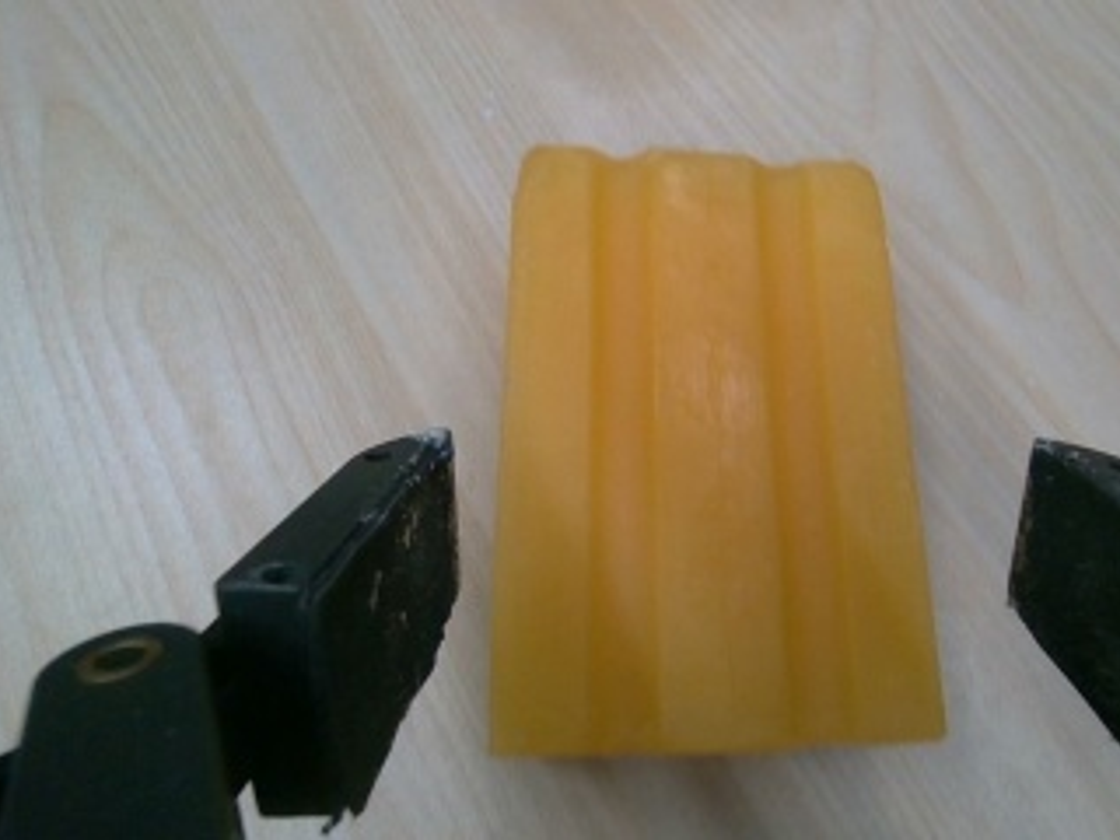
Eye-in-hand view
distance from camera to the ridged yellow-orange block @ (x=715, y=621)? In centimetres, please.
12.1cm.
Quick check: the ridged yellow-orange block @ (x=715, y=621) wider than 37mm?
Yes.
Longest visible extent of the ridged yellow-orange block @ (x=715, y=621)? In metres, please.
0.107m.
